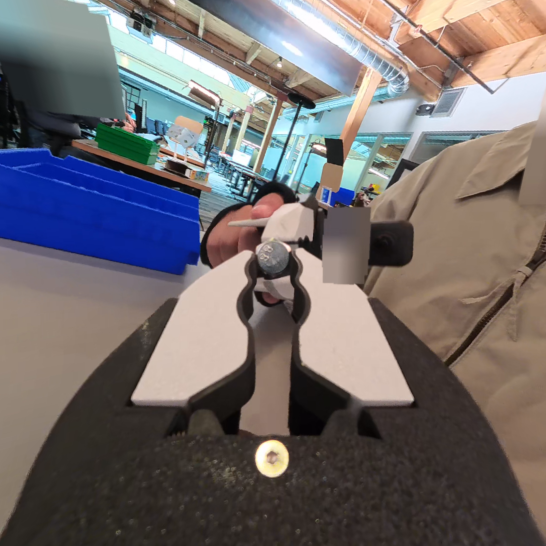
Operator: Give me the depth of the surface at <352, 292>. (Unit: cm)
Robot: about 9.7cm
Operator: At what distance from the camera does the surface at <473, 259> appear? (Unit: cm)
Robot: about 31.3cm
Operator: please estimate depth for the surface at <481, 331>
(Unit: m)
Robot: about 0.287m
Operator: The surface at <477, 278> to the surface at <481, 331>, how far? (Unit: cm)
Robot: about 6.0cm
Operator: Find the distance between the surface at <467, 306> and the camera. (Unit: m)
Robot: about 0.301m
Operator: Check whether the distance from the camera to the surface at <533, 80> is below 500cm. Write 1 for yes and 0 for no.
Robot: 1
